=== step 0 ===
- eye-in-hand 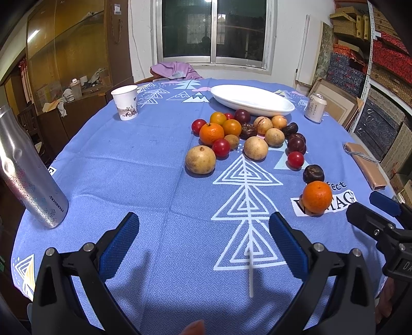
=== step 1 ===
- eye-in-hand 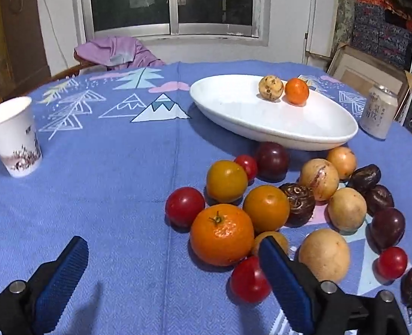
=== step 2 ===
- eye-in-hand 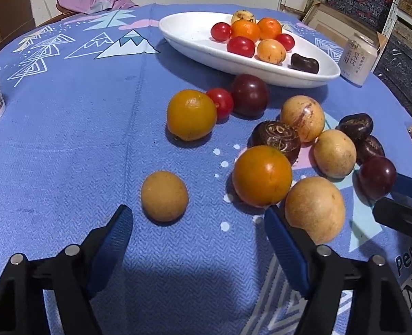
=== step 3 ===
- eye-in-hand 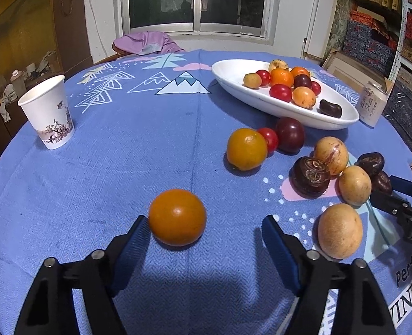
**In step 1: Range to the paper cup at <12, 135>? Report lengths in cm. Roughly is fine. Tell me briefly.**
Approximately 19 cm.

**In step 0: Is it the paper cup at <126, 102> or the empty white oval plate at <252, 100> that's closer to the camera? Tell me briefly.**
That would be the paper cup.

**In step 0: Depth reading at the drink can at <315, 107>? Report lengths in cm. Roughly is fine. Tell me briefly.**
That's 38 cm.

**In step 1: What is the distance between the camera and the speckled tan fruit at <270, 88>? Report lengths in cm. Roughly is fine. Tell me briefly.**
Maybe 38 cm.

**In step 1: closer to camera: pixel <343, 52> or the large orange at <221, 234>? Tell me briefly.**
It's the large orange at <221, 234>.

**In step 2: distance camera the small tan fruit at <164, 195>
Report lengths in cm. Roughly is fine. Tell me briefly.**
The camera is 11 cm from the small tan fruit at <164, 195>.

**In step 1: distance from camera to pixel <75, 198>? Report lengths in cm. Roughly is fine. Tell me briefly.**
I'd estimate 20 cm.

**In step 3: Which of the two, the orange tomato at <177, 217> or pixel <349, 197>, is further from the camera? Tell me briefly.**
Looks like pixel <349, 197>.

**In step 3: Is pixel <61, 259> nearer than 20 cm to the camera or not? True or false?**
true

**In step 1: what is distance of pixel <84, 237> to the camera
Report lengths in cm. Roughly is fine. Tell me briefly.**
Depth: 17 cm.

